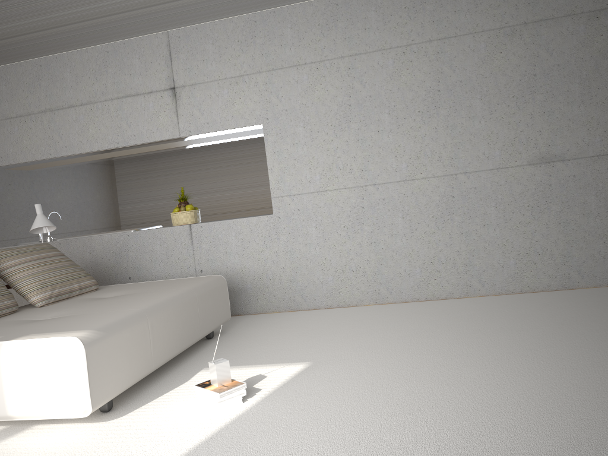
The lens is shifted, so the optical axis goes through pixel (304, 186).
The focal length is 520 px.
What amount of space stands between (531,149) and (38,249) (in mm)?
4577

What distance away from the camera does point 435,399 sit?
8.84 feet

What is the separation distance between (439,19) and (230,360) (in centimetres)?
366

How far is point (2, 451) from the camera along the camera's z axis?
8.93ft

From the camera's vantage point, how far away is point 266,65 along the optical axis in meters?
5.48

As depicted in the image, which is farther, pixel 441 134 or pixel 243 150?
pixel 243 150

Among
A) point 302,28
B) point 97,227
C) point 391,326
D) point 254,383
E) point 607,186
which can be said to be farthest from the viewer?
point 97,227

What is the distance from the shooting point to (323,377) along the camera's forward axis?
3243 mm

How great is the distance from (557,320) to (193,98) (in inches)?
159

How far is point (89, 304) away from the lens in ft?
13.1

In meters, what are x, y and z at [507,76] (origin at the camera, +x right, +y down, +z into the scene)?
(1.93, -1.03, 4.96)

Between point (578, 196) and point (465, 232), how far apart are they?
3.43 ft

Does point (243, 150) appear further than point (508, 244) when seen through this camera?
Yes

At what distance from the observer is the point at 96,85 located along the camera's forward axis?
592cm

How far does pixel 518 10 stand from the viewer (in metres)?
4.94

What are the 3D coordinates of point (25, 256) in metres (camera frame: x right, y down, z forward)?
(-2.36, 0.60, 4.46)

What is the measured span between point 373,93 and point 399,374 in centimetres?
294

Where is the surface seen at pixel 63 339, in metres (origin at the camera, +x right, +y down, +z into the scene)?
(-1.31, 0.84, 2.87)

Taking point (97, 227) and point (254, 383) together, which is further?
point (97, 227)

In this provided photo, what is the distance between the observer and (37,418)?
2.91 metres

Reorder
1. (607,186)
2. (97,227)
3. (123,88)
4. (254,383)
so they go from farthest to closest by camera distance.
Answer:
(97,227), (123,88), (607,186), (254,383)

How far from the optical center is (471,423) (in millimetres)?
2378

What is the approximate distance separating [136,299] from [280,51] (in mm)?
2883
